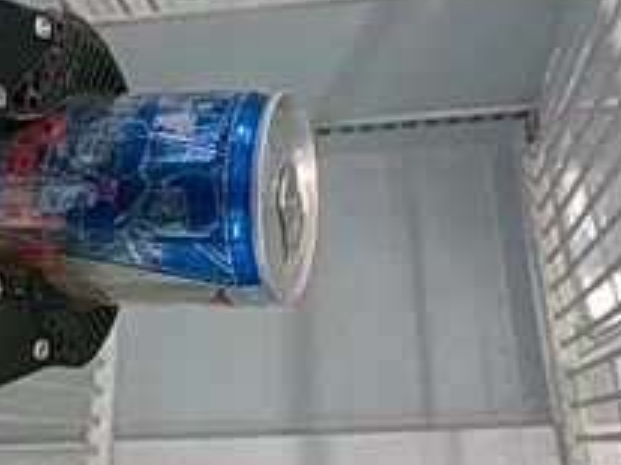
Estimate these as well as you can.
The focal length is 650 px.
**For the can seen at column 163, row 193 and the spot at pixel column 487, row 376, whose distance to the camera is larger?**
The spot at pixel column 487, row 376, I'd say.

**The spot at pixel column 529, row 220 vs the spot at pixel column 607, row 457: is the first one farther from the camera?**
yes

**The spot at pixel column 571, row 412 or the spot at pixel column 232, row 400: which one is nearer the camera?**
The spot at pixel column 571, row 412 is closer.

**Check whether the distance from the camera to the spot at pixel column 526, row 109 exceeds 0.7m.**
no

**I'd like the distance from the camera to the spot at pixel column 352, row 340. Measure in m.**
Approximately 0.423m.

**How far off is the spot at pixel column 529, row 220 from the can seen at column 163, row 193, in m?**
I'd say 0.321m.

**From the spot at pixel column 232, row 400, how far is the spot at pixel column 352, row 340, in m?**
roughly 0.085m

